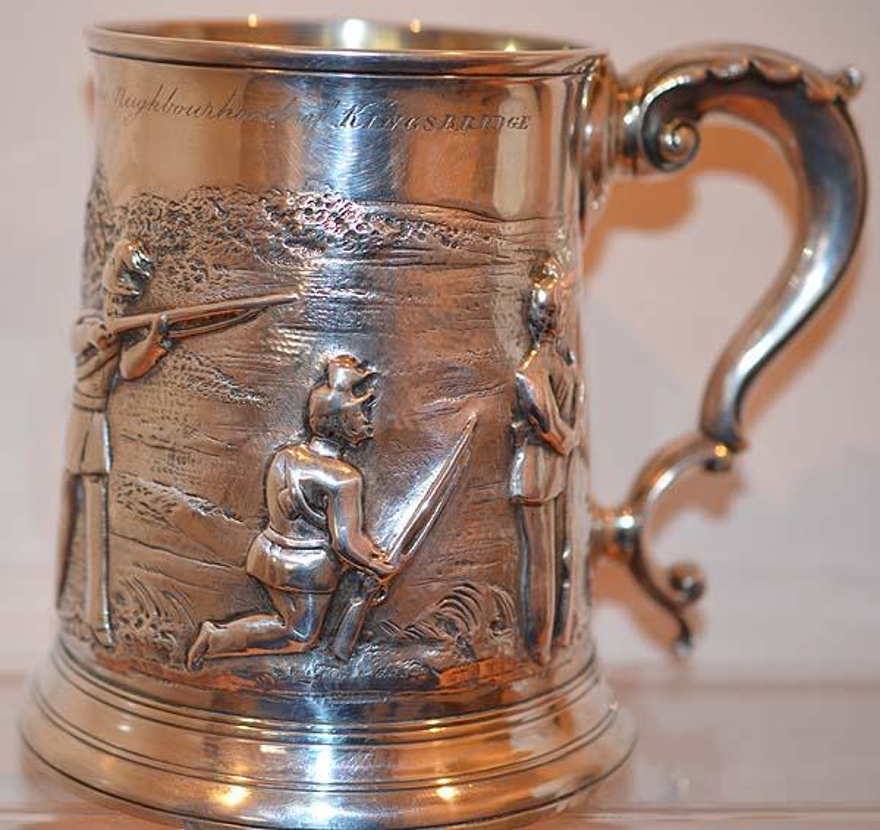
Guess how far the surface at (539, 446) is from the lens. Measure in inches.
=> 18.2 in.
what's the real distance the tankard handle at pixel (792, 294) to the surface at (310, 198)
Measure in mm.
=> 102 mm.
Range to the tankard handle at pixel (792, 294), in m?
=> 0.503 m.
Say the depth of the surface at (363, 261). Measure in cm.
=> 44.6 cm.
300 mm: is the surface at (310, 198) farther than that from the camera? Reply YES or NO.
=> YES.
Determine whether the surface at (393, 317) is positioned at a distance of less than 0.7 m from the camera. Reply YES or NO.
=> YES.
